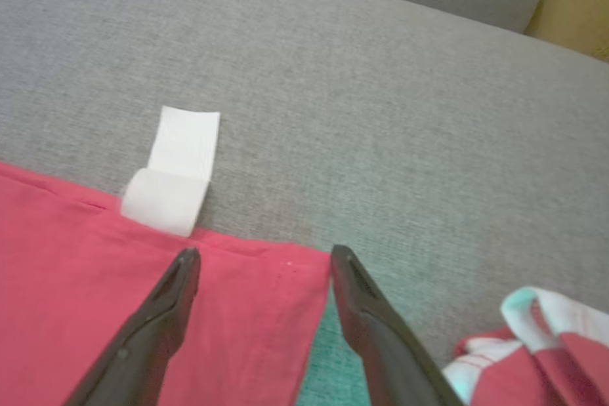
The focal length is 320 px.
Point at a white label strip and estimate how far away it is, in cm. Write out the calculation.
Position in the image: (174, 179)
Edges: (148, 157), (210, 178)
Apparent size = sqrt((210 - 148)^2 + (178 - 157)^2) = 65 px
True size ≈ 2.7 cm
Distance from the camera = focal length * true size / apparent size = 320 * 2.7 / 65 = 13.3 cm
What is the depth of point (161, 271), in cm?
11.7
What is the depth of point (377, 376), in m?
0.072
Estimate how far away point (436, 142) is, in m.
0.153
